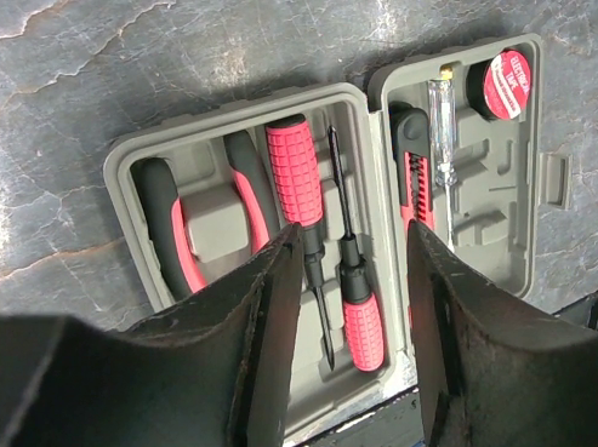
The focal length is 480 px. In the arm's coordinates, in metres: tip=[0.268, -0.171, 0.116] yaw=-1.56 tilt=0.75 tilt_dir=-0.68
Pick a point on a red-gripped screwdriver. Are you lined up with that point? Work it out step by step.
Red-gripped screwdriver: at (289, 138)
Where the gripper would land if lowered vertically: (261, 168)
Error right in the image ≈ 0.014 m
Error up in the image ≈ 0.013 m
Image right, in the arm's axes = (cos(yaw), sin(yaw)) = (cos(-1.56), sin(-1.56)) = (0.011, -1.000)
Image up, in the arm's axes = (-sin(yaw), cos(yaw)) = (1.000, 0.011)
Move = error right × image right + error up × image up = 0.014 × (0.011, -1.000) + 0.013 × (1.000, 0.011) = (0.013, -0.014) m
Goal = tip + move = (0.268, -0.171) + (0.013, -0.014) = (0.281, -0.185) m
Length of the move = √(0.013² + (-0.014)²) = 0.019 m
Lined up (within 0.02 m)? 0.019 < 0.02, so yes
